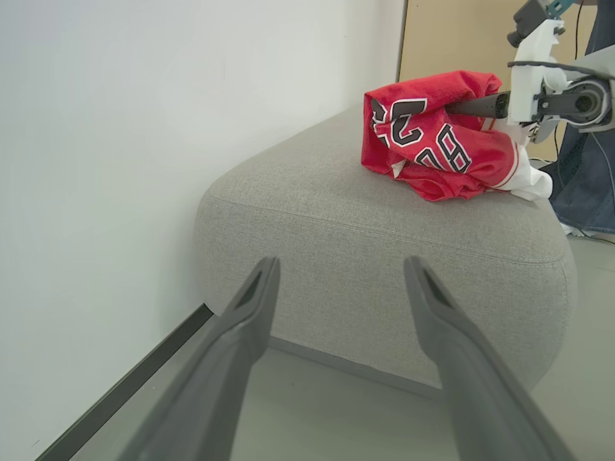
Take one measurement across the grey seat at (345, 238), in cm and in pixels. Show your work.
Actual size ≈ 52.2 cm
Edges: (220, 177), (562, 346)
Apparent size = √((562 − 220)² + (346 − 177)²) = 381 px
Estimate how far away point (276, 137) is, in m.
0.756
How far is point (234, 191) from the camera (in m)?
0.454
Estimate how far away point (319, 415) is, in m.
0.514
